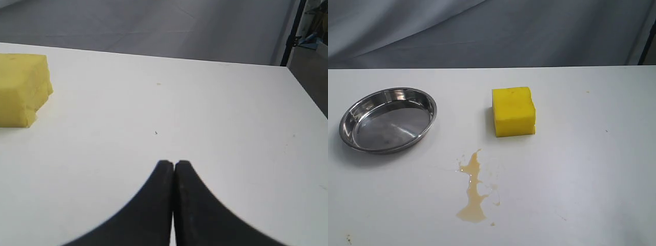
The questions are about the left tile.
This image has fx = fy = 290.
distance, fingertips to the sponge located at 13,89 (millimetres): 340
